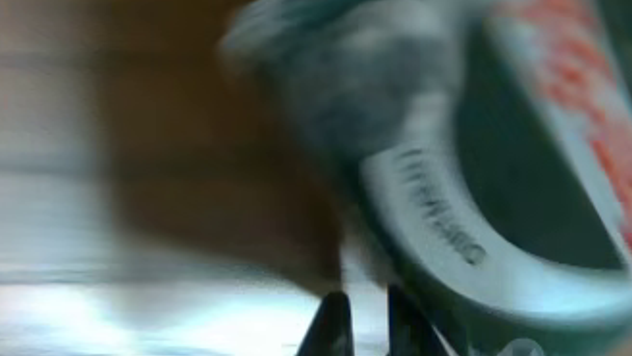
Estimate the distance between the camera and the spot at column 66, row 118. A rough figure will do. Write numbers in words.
nine centimetres
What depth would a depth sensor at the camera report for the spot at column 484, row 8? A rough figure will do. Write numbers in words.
eight centimetres
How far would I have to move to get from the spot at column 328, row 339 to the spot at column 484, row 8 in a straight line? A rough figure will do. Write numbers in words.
five centimetres
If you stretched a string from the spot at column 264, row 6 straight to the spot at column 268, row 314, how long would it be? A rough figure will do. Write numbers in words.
five centimetres
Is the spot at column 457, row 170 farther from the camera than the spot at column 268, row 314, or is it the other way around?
the spot at column 268, row 314
